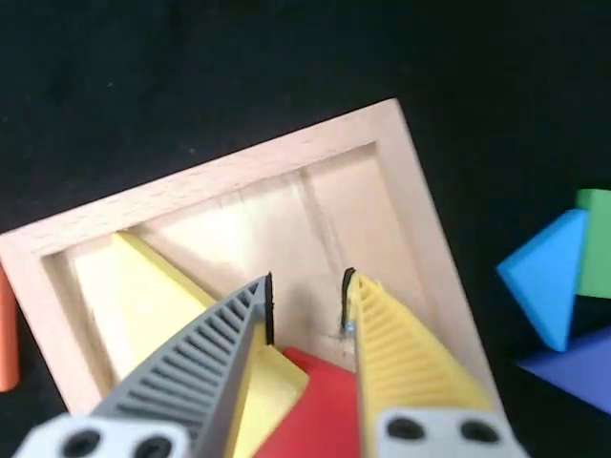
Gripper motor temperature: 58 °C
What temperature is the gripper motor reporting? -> 58 °C
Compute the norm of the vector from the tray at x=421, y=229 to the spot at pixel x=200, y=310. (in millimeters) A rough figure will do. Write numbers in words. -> Seventy-three millimetres
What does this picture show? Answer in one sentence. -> A gripper is poised over a shallow wooden tray holding yellow and red pieces, with more colourful pieces lying around it on a black surface.
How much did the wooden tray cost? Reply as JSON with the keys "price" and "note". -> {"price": null, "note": "The photo doesn't show what the tray cost, so I can't tell."}
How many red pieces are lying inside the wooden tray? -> Just one
